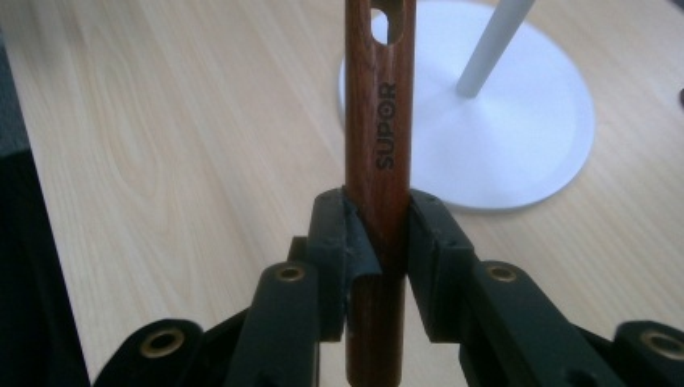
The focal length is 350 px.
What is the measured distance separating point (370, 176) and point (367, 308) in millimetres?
36

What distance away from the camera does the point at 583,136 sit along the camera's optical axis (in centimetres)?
27.6

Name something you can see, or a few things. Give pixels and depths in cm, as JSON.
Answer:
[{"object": "handle", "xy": [379, 121], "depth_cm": 8.9}]

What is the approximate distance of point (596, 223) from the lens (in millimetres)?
261

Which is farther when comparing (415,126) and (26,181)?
(26,181)

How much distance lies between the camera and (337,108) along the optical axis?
0.281 meters

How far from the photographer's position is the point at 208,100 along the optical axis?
275 mm

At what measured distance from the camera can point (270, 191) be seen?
25.0 cm

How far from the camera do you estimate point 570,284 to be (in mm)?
241

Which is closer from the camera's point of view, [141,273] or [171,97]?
[141,273]

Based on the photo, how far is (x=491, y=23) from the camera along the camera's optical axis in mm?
232

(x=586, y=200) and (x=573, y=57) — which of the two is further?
(x=573, y=57)

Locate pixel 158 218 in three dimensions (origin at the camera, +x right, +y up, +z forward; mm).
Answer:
(-123, -16, 237)

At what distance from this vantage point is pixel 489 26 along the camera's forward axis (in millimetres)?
235

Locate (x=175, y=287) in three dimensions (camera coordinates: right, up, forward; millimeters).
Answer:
(-105, -59, 221)

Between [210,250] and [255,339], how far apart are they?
7.58 inches

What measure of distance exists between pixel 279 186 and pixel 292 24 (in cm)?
15.7
